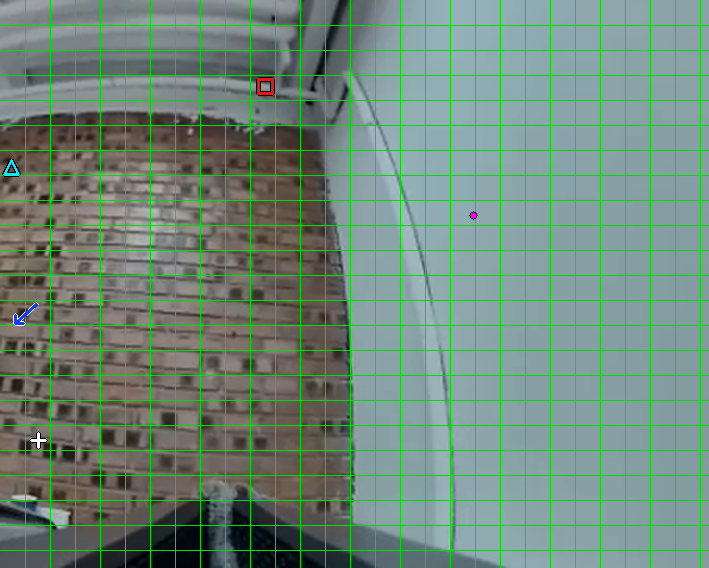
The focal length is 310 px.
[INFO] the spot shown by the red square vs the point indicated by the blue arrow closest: The point indicated by the blue arrow
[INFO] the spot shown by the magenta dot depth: 634 mm
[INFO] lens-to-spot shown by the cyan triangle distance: 729 mm
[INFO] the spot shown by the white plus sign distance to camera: 456 mm
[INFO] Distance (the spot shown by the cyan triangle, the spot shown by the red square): 1098 mm
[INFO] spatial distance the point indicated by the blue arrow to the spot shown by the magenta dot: 1192 mm
